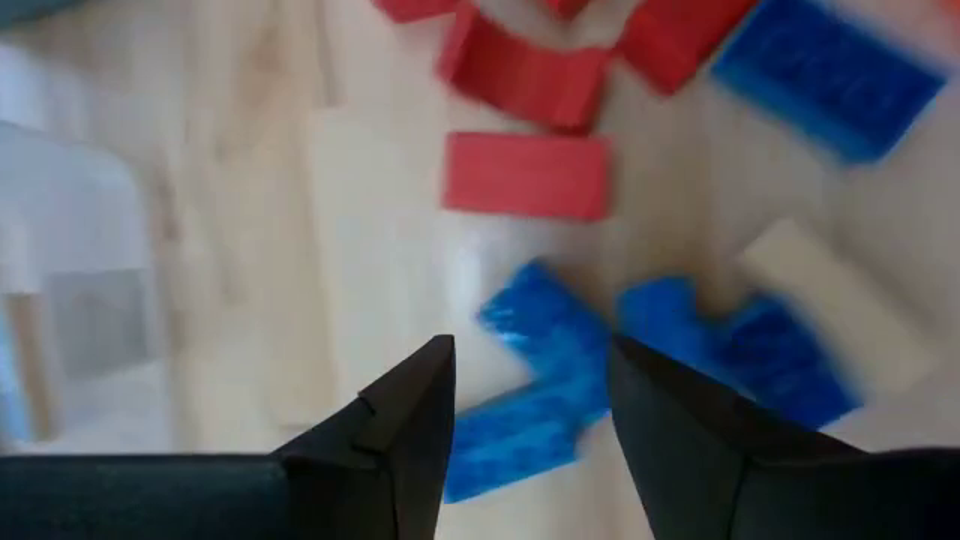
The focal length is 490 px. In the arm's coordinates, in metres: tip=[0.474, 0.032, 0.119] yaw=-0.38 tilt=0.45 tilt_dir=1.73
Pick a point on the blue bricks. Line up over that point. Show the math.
Blue bricks: at (558, 374)
Spot straight below the gripper: (564, 329)
Gap right in the picture ~ -0.002 m
Gap up in the picture ~ -0.018 m
Picture right, in the arm's axes = (cos(yaw), sin(yaw)) = (cos(-0.38), sin(-0.38)) = (0.929, -0.371)
Picture up, in the arm's axes = (-sin(yaw), cos(yaw)) = (0.371, 0.929)
Move = gap right * picture right + gap up * picture up = -0.002 * (0.929, -0.371) + (-0.018) * (0.371, 0.929) = (-0.009, -0.016) m
New position = tip + move = (0.474, 0.032) + (-0.009, -0.016) = (0.465, 0.016) m
Distance to move = sqrt((-0.009)**2 + (-0.016)**2) = 0.018 m
Lined up before moving (within 0.02 m)? 0.018 < 0.02, so yes
